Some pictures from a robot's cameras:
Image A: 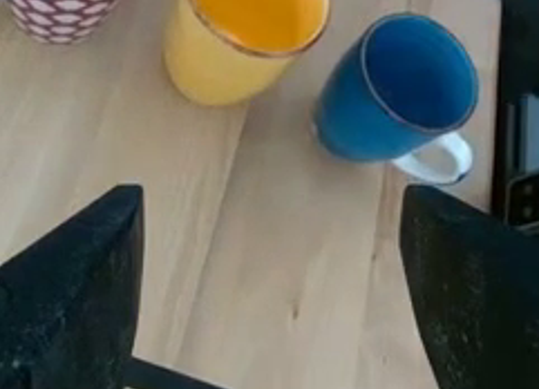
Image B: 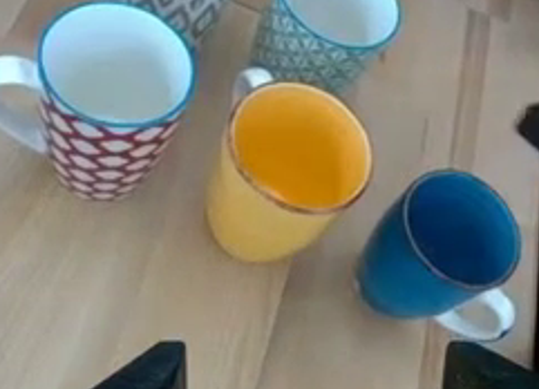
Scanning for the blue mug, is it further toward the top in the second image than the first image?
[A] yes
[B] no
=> [B] no
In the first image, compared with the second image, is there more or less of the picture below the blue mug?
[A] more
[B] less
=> [A] more
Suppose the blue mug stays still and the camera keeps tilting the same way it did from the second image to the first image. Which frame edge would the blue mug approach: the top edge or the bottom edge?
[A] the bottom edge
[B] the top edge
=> [B] the top edge
